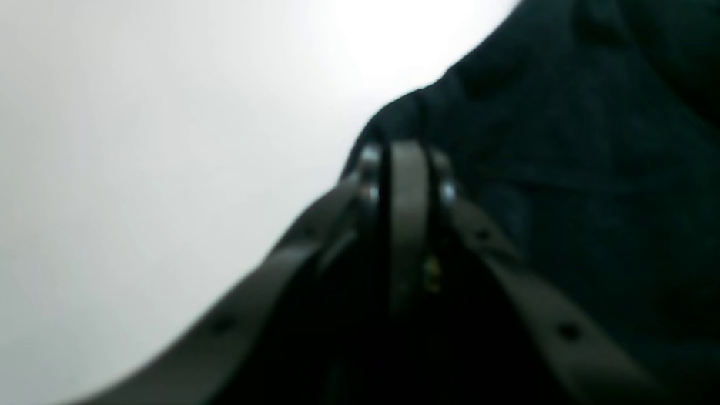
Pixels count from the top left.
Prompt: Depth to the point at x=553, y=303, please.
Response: 6.7 cm

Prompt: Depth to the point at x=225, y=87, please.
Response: 14.7 cm

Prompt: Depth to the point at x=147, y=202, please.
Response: 14.3 cm

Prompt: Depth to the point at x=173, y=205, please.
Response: 14.4 cm

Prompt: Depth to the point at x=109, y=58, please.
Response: 14.5 cm

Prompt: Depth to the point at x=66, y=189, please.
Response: 14.2 cm

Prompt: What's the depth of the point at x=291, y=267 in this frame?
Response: 7.7 cm

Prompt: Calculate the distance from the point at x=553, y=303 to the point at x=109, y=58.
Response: 15.3 cm

